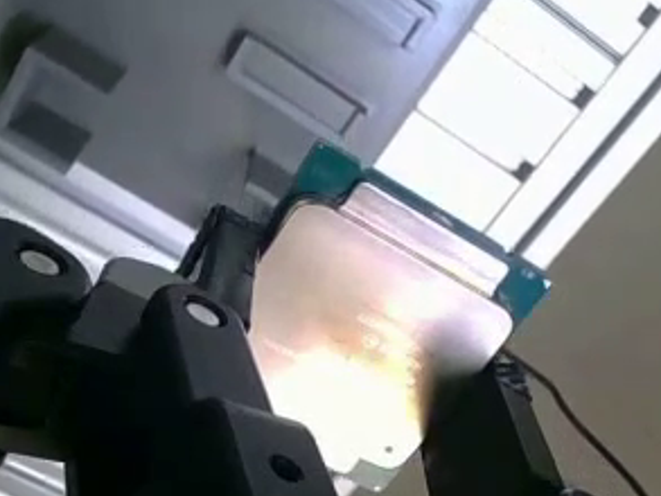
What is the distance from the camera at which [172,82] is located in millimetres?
375

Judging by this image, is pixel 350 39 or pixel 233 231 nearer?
pixel 233 231

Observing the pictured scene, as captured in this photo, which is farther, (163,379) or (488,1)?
(488,1)

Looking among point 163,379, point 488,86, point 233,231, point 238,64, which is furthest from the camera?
point 488,86

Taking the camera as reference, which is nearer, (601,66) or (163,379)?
(163,379)

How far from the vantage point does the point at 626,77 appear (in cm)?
38.6

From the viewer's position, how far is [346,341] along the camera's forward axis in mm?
143

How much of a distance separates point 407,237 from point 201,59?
0.255m

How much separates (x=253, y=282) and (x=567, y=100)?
0.284m

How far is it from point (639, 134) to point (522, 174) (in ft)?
0.172

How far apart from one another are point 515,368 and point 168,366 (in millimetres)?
72

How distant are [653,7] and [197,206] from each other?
0.207m

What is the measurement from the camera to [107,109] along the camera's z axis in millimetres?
379

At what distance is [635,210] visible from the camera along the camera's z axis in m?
1.289

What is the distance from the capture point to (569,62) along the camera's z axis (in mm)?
383

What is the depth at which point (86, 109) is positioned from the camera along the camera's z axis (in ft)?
1.243

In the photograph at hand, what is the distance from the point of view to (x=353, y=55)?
0.371 meters

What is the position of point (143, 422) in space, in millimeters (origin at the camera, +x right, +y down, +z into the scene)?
(-21, 19, 98)

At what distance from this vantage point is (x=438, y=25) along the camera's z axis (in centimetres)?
36.5

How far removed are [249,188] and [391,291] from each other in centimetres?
25.9

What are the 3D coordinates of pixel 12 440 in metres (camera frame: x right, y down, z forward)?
(-0.036, 0.022, 0.098)

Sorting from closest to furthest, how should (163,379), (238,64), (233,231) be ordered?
(163,379), (233,231), (238,64)

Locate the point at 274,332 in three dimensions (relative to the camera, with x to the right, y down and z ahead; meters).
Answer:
(-0.009, 0.014, 0.142)
